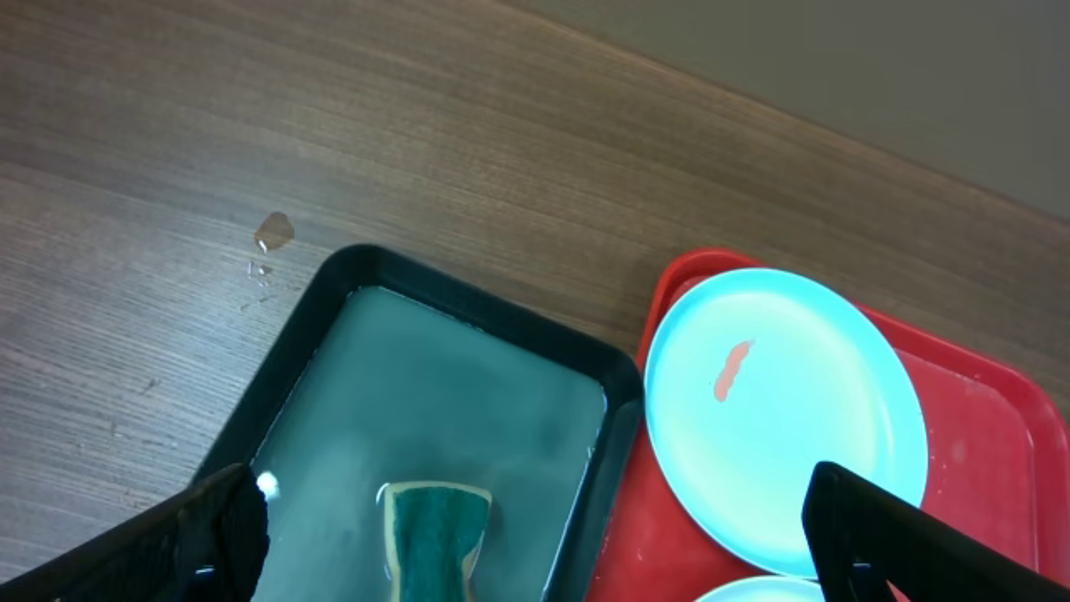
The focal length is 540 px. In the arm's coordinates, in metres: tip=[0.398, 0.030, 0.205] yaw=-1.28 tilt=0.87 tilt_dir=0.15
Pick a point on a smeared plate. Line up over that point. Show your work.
Smeared plate: at (815, 390)
Going straight down, the gripper lands at: (465, 516)
Offset right in the image ≈ 0.223 m
Offset up in the image ≈ 0.080 m
Image right, in the arm's axes = (cos(yaw), sin(yaw)) = (cos(-1.28), sin(-1.28)) = (0.287, -0.958)
Image up, in the arm's axes = (-sin(yaw), cos(yaw)) = (0.958, 0.287)
Move = offset right * image right + offset up * image up = 0.223 * (0.287, -0.958) + 0.080 * (0.958, 0.287) = (0.141, -0.191) m
Target = tip + move = (0.398, 0.030) + (0.141, -0.191) = (0.539, -0.161) m
Distance to move = sqrt(0.141^2 + (-0.191)^2) = 0.237 m
Lined up already (within 0.02 m)? 0.237 >= 0.02, so no
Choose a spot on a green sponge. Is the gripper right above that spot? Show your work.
Green sponge: at (437, 510)
Going straight down, the gripper lands at: (465, 516)
Offset right in the image ≈ -0.014 m
Offset up in the image ≈ 0.002 m
Image right, in the arm's axes = (cos(yaw), sin(yaw)) = (cos(-1.28), sin(-1.28)) = (0.287, -0.958)
Image up, in the arm's axes = (-sin(yaw), cos(yaw)) = (0.958, 0.287)
Move = offset right * image right + offset up * image up = -0.014 * (0.287, -0.958) + 0.002 * (0.958, 0.287) = (-0.002, 0.014) m
Target = tip + move = (0.398, 0.030) + (-0.002, 0.014) = (0.396, 0.044) m
Distance to move = sqrt((-0.002)^2 + 0.014^2) = 0.014 m
Lined up (within 0.02 m)? 0.014 < 0.02, so yes
